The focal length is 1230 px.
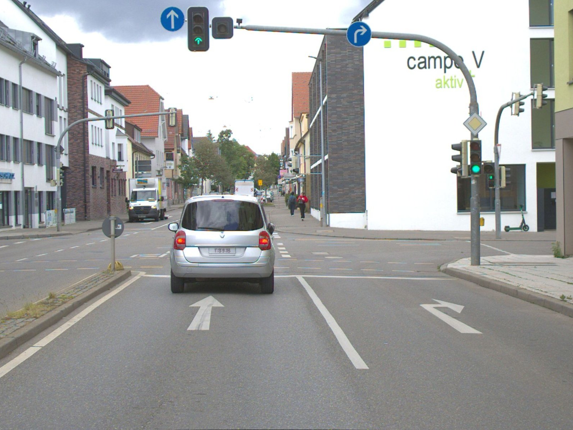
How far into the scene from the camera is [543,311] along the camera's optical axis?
55.9ft

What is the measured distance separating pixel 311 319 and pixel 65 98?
61486 mm

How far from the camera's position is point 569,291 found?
62.6ft

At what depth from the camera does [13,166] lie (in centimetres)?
5987

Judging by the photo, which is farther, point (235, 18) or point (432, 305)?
point (235, 18)

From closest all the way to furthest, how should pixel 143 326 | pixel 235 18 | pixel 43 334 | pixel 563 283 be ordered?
1. pixel 43 334
2. pixel 143 326
3. pixel 563 283
4. pixel 235 18

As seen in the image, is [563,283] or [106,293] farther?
[563,283]

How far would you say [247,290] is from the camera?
19.9 meters

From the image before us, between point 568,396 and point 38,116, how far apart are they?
59313 mm

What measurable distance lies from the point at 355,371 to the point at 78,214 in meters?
62.7

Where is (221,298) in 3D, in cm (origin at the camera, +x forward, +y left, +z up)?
(1829, 98, -123)

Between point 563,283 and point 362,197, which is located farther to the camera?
point 362,197

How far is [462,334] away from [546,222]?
151 feet

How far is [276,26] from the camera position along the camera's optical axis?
95.6ft

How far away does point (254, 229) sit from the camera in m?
18.7

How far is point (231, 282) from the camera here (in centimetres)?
1938

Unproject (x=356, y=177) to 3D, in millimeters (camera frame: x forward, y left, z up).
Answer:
(58748, -3367, 1753)

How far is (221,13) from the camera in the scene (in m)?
28.8

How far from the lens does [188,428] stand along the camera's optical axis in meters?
8.05

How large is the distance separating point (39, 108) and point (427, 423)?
202ft

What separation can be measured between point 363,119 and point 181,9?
3025 centimetres

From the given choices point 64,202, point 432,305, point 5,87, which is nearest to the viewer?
point 432,305

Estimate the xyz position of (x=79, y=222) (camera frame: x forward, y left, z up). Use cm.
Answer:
(7063, 1195, -43)
